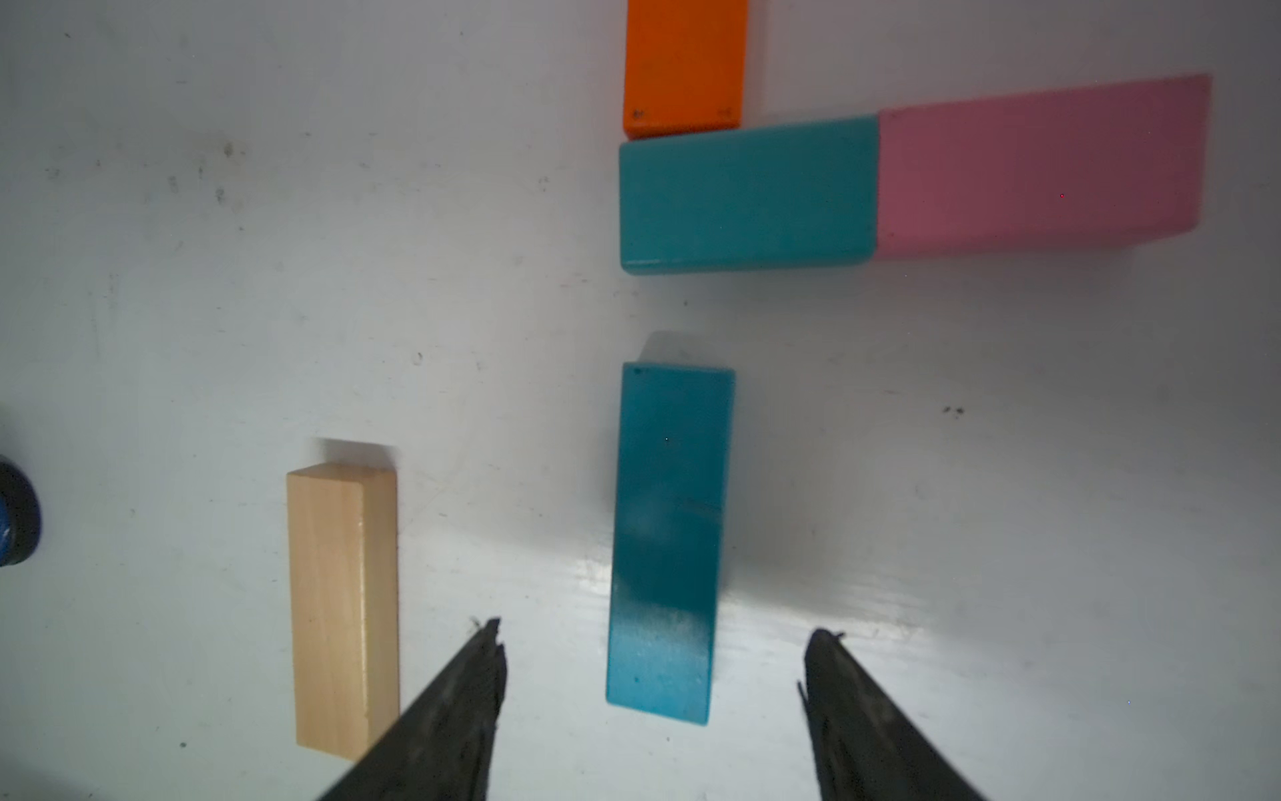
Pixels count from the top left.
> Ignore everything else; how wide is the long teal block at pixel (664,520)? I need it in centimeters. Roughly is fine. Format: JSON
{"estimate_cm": 3}
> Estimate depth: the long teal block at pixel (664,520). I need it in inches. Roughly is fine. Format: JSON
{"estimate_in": 5}
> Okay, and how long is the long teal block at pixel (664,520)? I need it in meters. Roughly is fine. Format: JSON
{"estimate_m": 0.09}
